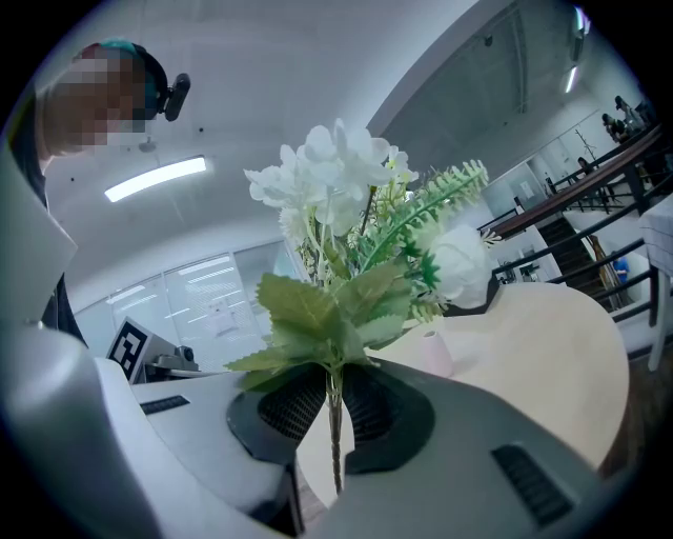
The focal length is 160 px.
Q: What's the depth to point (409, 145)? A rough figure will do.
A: 8 feet
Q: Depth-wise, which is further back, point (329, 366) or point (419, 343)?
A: point (419, 343)
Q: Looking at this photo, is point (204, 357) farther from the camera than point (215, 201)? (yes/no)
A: no
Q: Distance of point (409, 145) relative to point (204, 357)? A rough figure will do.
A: 16 feet
